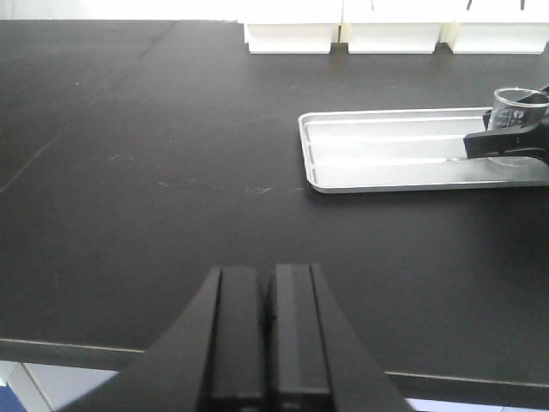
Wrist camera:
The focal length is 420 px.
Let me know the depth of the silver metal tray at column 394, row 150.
422mm
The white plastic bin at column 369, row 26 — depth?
629mm
